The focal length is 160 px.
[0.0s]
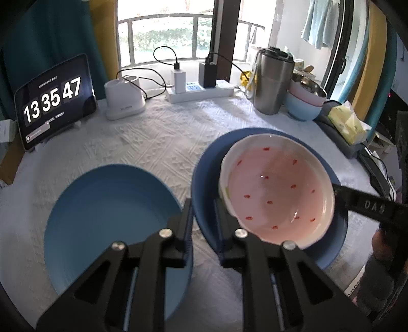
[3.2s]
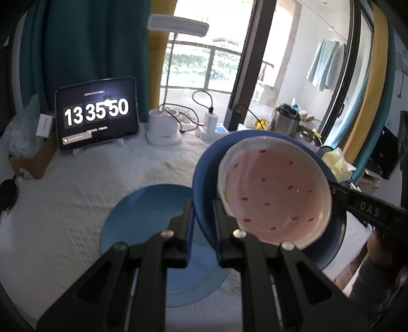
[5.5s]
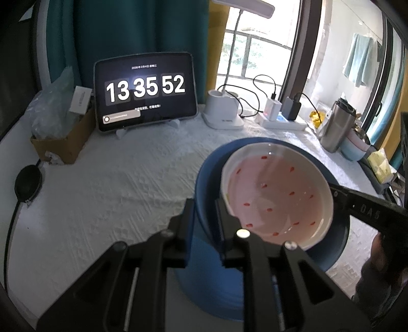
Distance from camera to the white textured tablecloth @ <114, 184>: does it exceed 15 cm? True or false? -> True
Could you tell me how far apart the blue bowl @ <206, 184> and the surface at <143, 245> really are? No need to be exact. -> 7 cm
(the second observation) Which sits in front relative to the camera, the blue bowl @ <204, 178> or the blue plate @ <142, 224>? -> The blue bowl
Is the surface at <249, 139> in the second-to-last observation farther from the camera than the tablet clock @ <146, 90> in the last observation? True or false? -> False
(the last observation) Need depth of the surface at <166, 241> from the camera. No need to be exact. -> 7 cm
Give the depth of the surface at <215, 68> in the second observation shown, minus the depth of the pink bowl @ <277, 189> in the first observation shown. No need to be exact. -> 162 cm
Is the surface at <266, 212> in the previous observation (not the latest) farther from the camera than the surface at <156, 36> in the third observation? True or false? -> False
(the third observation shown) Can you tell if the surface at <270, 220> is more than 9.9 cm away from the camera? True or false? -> True
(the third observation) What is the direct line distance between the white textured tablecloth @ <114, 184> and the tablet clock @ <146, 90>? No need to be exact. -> 22 cm
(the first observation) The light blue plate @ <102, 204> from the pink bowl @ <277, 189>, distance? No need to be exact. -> 22 cm
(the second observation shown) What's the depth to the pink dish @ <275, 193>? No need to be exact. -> 17 cm
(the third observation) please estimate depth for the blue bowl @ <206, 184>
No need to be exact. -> 13 cm
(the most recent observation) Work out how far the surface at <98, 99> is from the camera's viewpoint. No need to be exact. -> 27 cm
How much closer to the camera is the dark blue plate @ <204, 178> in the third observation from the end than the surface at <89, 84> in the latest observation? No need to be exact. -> 19 cm
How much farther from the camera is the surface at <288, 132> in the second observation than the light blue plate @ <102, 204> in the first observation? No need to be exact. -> 25 cm
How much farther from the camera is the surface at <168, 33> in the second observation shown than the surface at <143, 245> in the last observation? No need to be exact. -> 23 cm
